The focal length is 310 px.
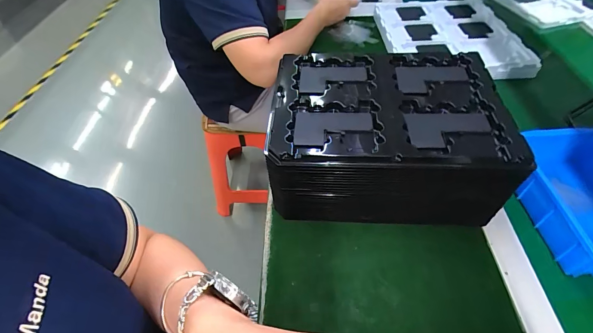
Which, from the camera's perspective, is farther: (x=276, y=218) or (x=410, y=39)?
(x=410, y=39)

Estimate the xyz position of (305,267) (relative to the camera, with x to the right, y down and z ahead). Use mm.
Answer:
(11, 130, 401)

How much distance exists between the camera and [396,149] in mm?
346

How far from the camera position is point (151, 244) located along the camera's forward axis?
34.2 cm

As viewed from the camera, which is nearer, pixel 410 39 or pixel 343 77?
pixel 343 77

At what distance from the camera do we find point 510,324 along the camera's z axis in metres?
0.357

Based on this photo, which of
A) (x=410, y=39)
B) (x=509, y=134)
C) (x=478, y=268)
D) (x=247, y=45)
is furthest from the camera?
(x=410, y=39)

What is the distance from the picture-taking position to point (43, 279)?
19.6 cm

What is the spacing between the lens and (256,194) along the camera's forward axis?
48.09 inches

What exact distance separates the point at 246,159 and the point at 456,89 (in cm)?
117.2

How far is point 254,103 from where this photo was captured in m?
0.848

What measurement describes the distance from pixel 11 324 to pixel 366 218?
0.367 m

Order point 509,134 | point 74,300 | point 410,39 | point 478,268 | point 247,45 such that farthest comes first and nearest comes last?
point 410,39 > point 247,45 > point 478,268 > point 509,134 > point 74,300

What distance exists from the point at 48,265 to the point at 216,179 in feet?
3.253

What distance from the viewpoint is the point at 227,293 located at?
24.2cm

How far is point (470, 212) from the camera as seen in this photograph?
1.314 ft

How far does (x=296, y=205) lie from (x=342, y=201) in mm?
62

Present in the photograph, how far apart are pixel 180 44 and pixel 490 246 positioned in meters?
0.784

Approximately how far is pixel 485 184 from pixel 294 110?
0.241 m

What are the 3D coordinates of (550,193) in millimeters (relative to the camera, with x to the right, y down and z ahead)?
(326, 35, 401)

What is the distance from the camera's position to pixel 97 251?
0.253 metres

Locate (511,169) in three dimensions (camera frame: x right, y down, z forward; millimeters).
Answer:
(229, 4, 334)
